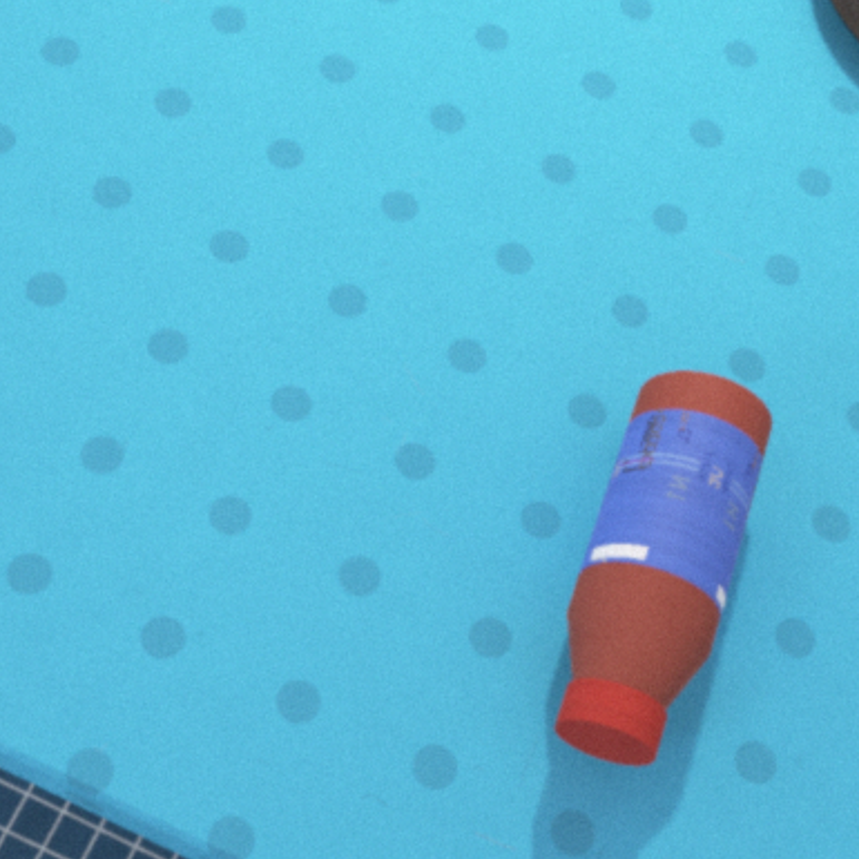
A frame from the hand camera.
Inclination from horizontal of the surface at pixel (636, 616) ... 26 degrees
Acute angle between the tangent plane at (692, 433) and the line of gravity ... 75 degrees
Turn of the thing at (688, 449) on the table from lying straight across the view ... 71 degrees
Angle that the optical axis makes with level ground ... 61 degrees
